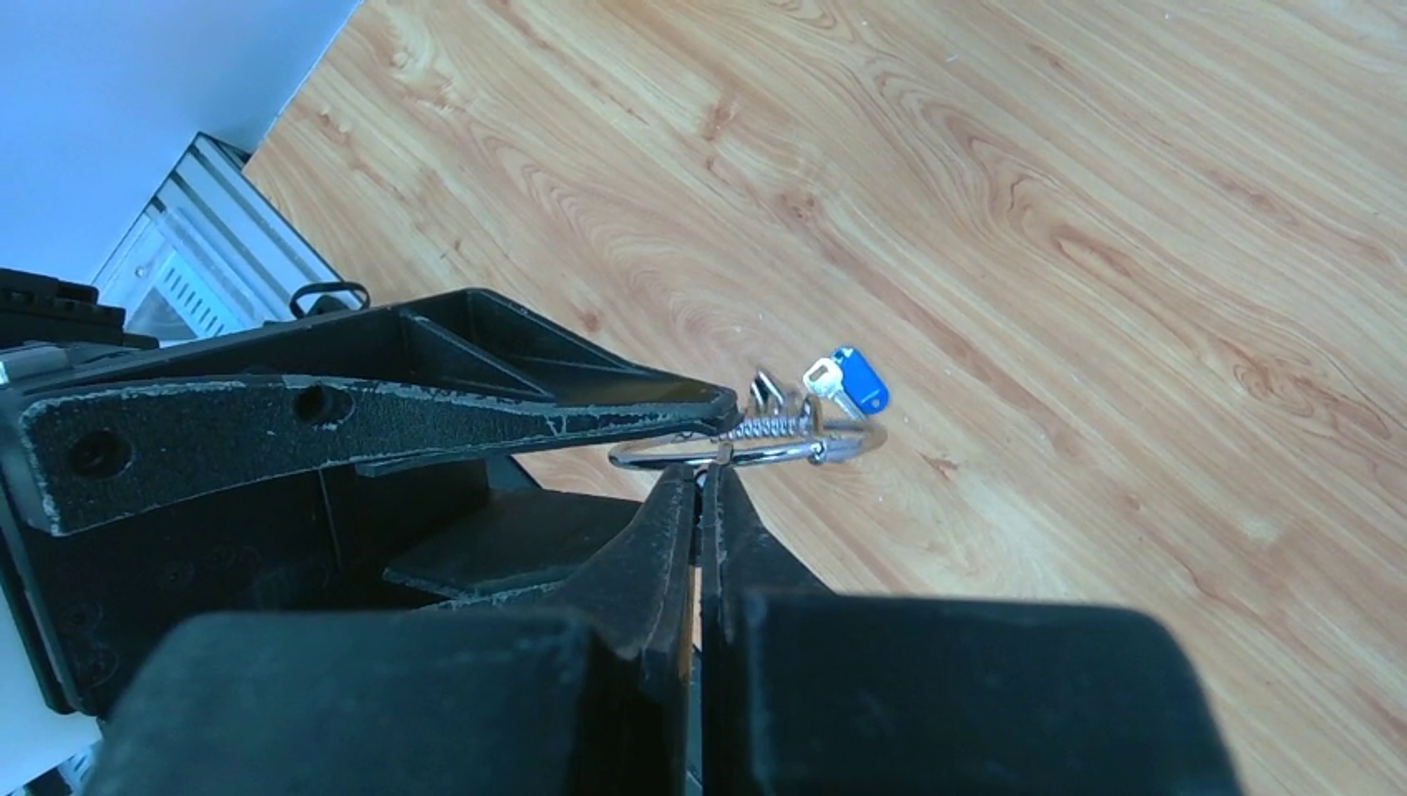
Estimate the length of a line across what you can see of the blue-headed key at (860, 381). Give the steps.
Actual size ≈ 5.0 cm
Opposite edges: (836, 349), (882, 410)
Size in pixels = √((882 − 836)² + (410 − 349)²) = 76 px
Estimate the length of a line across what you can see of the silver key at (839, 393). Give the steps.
Actual size ≈ 4.8 cm
Opposite edges: (812, 366), (864, 418)
Size in pixels = √((864 − 812)² + (418 − 366)²) = 74 px
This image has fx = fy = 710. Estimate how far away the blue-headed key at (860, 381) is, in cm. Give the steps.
Distance from the camera = focal length × actual size ÷ size in pixels = 710 × 5.0 ÷ 76 = 46.7 cm
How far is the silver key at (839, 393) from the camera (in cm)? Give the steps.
Distance from the camera = focal length × actual size ÷ size in pixels = 710 × 4.8 ÷ 74 = 46.1 cm
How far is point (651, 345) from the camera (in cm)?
51.0
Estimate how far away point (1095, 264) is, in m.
0.437
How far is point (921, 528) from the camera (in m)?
0.456
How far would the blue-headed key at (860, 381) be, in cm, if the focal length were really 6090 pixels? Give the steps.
Distance from the camera = focal length × actual size ÷ size in pixels = 6090 × 5.0 ÷ 76 = 400.7 cm
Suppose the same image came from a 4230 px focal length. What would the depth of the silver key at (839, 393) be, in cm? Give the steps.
Distance from the camera = focal length × actual size ÷ size in pixels = 4230 × 4.8 ÷ 74 = 274.4 cm
